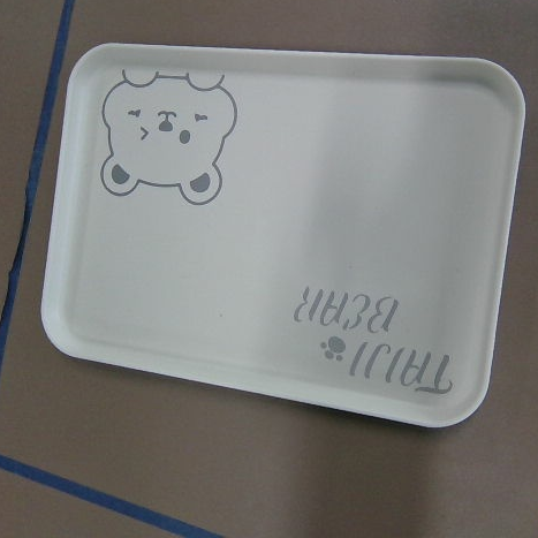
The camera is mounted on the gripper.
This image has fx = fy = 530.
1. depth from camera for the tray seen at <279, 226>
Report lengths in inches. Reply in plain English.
13.9in or so.
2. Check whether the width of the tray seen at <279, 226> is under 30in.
Yes
